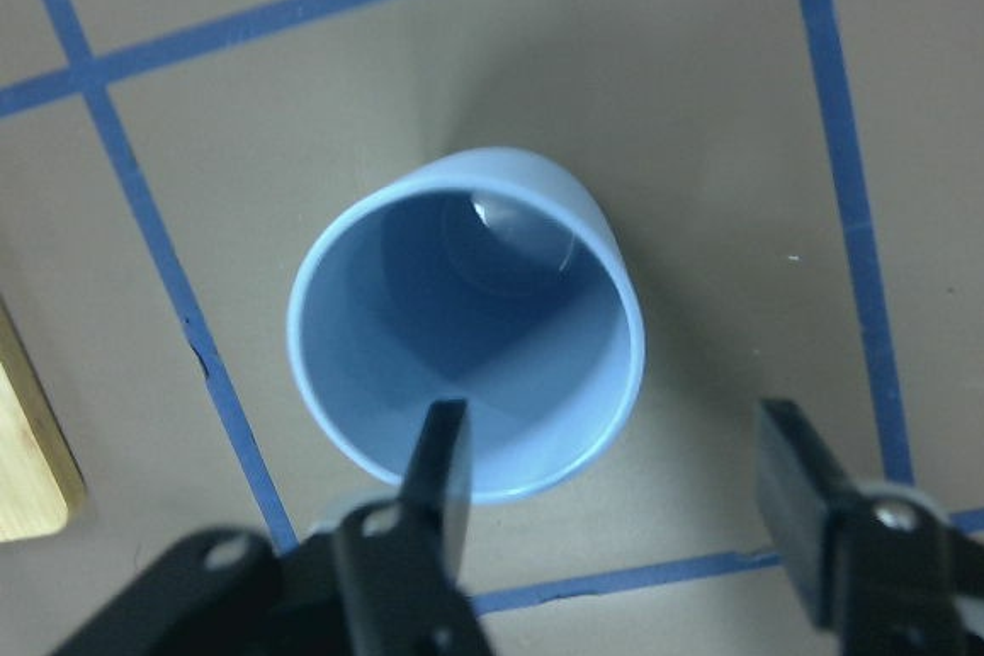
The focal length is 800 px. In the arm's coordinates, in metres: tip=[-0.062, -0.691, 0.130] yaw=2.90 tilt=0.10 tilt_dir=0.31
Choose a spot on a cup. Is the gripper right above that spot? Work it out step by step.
Cup: pixel (473, 281)
Where the gripper would land: (618, 399)
Error right in the image ≈ -0.054 m
Error up in the image ≈ -0.002 m
Image right, in the arm's axes = (cos(yaw), sin(yaw)) = (cos(2.90), sin(2.90)) = (-0.971, 0.239)
Image up, in the arm's axes = (-sin(yaw), cos(yaw)) = (-0.239, -0.971)
Move = error right × image right + error up × image up = -0.054 × (-0.971, 0.239) + (-0.002) × (-0.239, -0.971) = (0.053, -0.011) m
Target = tip + move = (-0.062, -0.691) + (0.053, -0.011) = (-0.009, -0.702) m
Distance to move = √(0.053² + (-0.011)²) = 0.054 m
Lined up (within 0.02 m)? 0.054 ≥ 0.02, so no
